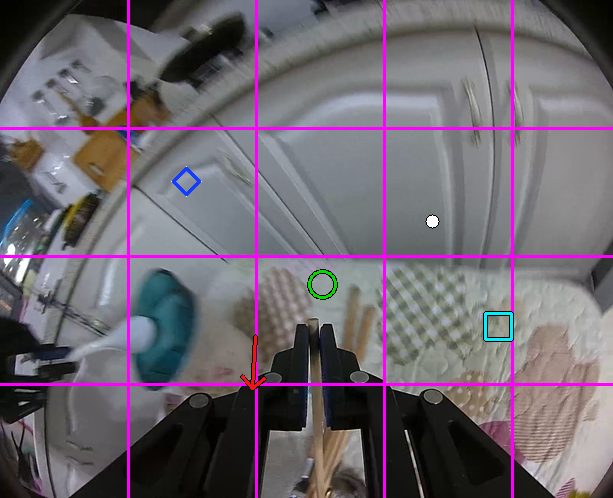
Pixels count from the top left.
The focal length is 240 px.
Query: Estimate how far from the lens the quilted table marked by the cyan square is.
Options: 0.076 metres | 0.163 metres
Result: 0.163 metres
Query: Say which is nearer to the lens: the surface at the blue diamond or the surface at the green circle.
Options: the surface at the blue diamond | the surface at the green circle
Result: the surface at the green circle
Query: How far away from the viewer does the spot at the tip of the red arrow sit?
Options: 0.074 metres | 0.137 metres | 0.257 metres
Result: 0.074 metres
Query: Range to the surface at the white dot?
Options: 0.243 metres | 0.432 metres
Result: 0.432 metres
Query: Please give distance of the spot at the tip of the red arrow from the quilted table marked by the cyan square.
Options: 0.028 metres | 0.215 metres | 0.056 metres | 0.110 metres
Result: 0.215 metres
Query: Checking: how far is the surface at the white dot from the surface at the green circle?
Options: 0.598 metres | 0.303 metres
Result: 0.303 metres
